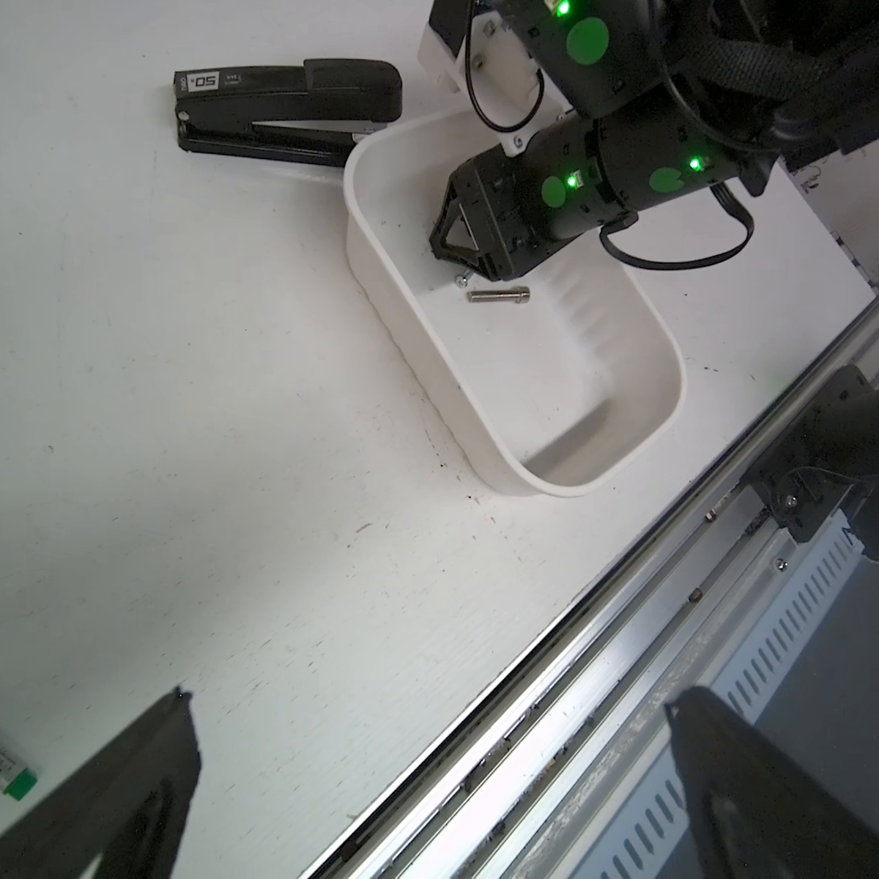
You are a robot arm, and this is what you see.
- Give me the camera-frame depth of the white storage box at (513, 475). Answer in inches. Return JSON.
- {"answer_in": 11.3}
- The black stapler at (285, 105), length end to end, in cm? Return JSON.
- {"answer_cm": 14.7}
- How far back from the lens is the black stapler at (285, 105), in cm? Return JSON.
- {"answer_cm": 32.3}
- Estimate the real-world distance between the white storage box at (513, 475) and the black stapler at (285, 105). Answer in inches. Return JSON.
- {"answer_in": 10.6}
